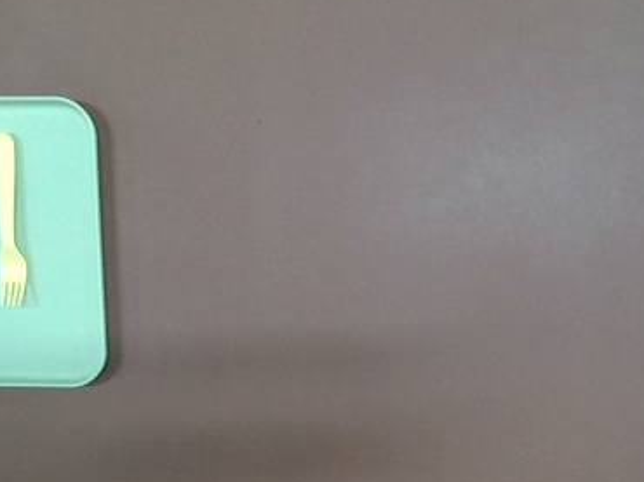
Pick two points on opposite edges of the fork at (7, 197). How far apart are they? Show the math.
Actual span ≈ 15.9 cm
Edge pixels: (3, 132), (15, 306)
Span in the image = √((15 − 3)² + (306 − 132)²) = 174 px
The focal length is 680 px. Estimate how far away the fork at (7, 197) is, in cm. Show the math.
Distance from the camera = focal length × actual span / span in the image = 680 × 15.9 / 174 = 62.1 cm
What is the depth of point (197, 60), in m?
0.601
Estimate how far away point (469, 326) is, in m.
0.629
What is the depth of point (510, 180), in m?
0.609
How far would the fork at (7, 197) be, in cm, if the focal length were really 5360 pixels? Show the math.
Distance from the camera = focal length × actual span / span in the image = 5360 × 15.9 / 174 = 489.8 cm
